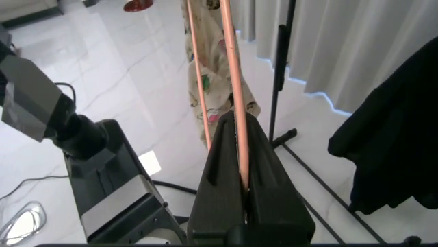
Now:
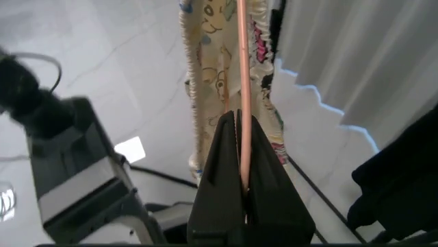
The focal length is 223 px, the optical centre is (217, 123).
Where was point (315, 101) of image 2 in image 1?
[326, 108]
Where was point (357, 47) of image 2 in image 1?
[365, 54]
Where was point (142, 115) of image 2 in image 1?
[158, 131]
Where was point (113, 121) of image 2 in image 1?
[131, 137]
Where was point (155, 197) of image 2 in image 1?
[175, 210]
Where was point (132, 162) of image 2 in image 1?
[151, 177]
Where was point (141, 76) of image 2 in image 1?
[155, 93]
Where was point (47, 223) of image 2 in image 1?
[90, 237]
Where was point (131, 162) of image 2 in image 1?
[151, 177]
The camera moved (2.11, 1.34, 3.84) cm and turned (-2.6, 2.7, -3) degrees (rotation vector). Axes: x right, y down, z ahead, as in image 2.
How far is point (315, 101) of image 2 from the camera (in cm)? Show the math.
Same point in image 1: (326, 108)
Lens distortion: small
Corrected for the turn = (326, 108) rotated by (2.6, -2.7, 3) degrees = (314, 104)
Shift in y = 104 − 101 = 3 px, too small to triangulate
Estimated depth ≈ 143.4 cm
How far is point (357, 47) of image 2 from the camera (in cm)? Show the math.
Same point in image 1: (365, 54)
Lens distortion: small
Corrected for the turn = (365, 54) rotated by (2.6, -2.7, 3) degrees = (356, 53)
Shift in y = 53 − 47 = 6 px, too small to triangulate
Estimated depth ≈ 109.6 cm
